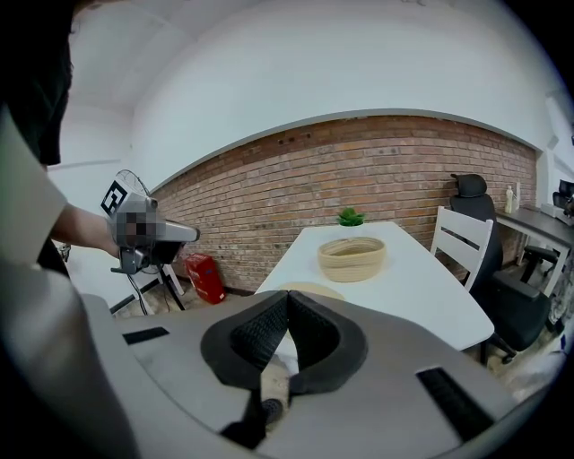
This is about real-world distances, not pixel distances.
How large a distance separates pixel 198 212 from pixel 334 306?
158.4 cm

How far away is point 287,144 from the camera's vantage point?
2.868ft

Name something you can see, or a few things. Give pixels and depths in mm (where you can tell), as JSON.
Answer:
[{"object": "lid", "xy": [309, 290]}, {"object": "white chair", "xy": [462, 243]}, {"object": "box", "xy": [352, 257], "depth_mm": 351}, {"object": "small plant", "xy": [350, 218], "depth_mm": 552}]

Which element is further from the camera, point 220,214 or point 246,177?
point 220,214

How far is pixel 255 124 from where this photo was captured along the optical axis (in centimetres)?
76.2

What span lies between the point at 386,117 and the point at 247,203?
46.95 inches

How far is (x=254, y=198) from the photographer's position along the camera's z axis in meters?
1.059

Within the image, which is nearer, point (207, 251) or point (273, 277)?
point (273, 277)

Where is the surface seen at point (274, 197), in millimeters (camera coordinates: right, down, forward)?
(-97, -208, 1006)

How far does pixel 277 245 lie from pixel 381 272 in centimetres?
83.2

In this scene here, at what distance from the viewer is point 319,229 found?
88.6 centimetres

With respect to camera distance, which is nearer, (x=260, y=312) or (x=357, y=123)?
(x=260, y=312)

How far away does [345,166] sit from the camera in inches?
31.74

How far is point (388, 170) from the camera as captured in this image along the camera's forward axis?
727mm

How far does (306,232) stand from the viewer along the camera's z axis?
35.08 inches

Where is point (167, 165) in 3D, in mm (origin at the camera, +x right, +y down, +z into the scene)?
(-1307, -649, 1113)

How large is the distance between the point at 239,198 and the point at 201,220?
59.2 cm

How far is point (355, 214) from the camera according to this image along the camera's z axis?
0.584 metres
